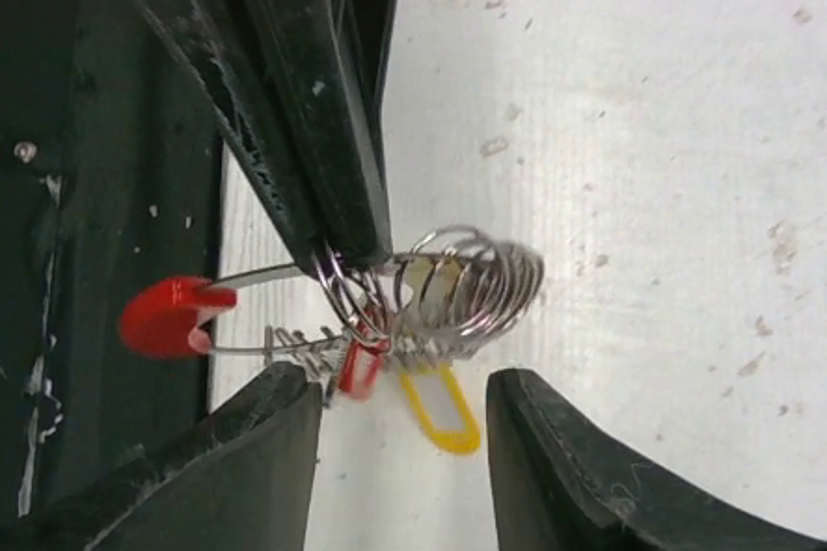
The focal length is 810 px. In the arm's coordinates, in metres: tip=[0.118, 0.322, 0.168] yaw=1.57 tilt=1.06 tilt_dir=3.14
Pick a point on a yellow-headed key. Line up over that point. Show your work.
Yellow-headed key: pixel (442, 421)
Where the gripper would land: (402, 411)
Offset right in the image ≈ 0.015 m
Offset up in the image ≈ -0.004 m
Image right, in the arm's axes = (cos(yaw), sin(yaw)) = (cos(1.57), sin(1.57)) = (0.001, 1.000)
Image up, in the arm's axes = (-sin(yaw), cos(yaw)) = (-1.000, 0.001)
Move = offset right × image right + offset up × image up = 0.015 × (0.001, 1.000) + (-0.004) × (-1.000, 0.001) = (0.004, 0.015) m
Target = tip + move = (0.118, 0.322) + (0.004, 0.015) = (0.122, 0.337) m
Length of the move = √(0.004² + 0.015²) = 0.016 m
Lined up before moving (within 0.02 m)? 0.016 < 0.02, so yes
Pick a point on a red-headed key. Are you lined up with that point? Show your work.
Red-headed key: pixel (176, 315)
Where the gripper would land: (402, 411)
Offset right in the image ≈ -0.048 m
Offset up in the image ≈ 0.015 m
Image right, in the arm's axes = (cos(yaw), sin(yaw)) = (cos(1.57), sin(1.57)) = (0.001, 1.000)
Image up, in the arm's axes = (-sin(yaw), cos(yaw)) = (-1.000, 0.001)
Move = offset right × image right + offset up × image up = -0.048 × (0.001, 1.000) + 0.015 × (-1.000, 0.001) = (-0.015, -0.048) m
Target = tip + move = (0.118, 0.322) + (-0.015, -0.048) = (0.103, 0.274) m
Length of the move = √((-0.015)² + (-0.048)²) = 0.050 m
Lined up (within 0.02 m)? 0.050 ≥ 0.02, so no
